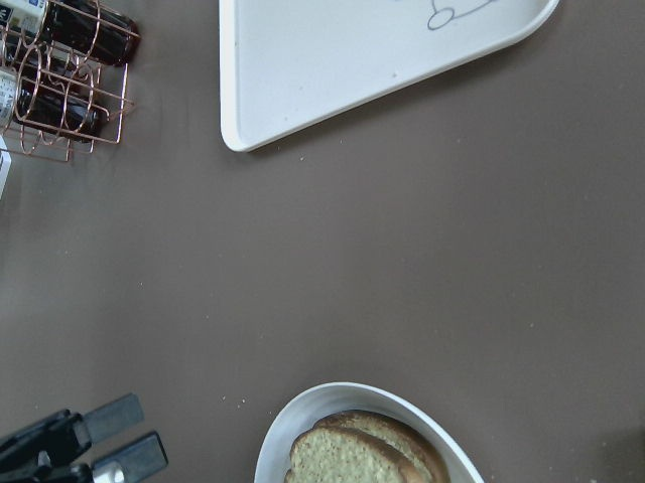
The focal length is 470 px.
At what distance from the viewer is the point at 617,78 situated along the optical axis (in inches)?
9.59

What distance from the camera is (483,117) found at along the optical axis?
11.45 inches

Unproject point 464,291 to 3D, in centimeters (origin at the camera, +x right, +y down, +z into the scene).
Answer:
(8.7, 3.2, 28.9)

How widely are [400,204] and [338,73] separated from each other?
125 mm

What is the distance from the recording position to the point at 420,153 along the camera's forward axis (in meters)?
0.318

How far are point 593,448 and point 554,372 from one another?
4.0 centimetres

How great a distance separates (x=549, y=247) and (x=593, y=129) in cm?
6.7

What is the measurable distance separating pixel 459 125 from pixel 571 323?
138mm

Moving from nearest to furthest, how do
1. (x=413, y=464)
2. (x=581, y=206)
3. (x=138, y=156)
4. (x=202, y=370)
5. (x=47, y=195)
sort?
1. (x=581, y=206)
2. (x=413, y=464)
3. (x=202, y=370)
4. (x=138, y=156)
5. (x=47, y=195)

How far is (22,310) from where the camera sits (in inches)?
32.39

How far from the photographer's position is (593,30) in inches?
9.97

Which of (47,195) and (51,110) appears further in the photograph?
(47,195)

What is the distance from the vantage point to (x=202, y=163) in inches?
19.36

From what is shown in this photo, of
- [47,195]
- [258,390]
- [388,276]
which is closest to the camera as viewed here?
[388,276]

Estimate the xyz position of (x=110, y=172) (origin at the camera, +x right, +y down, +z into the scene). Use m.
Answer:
(-0.291, -0.092, 0.636)

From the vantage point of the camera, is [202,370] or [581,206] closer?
[581,206]

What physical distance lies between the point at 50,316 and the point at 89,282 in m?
0.144

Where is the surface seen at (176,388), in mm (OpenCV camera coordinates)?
(-153, 156, 487)

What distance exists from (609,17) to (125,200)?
543 mm

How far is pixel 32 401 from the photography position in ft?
2.478

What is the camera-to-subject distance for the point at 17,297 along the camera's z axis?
850mm

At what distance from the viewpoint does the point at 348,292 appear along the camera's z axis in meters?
0.349

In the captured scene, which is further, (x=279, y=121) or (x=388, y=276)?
(x=279, y=121)
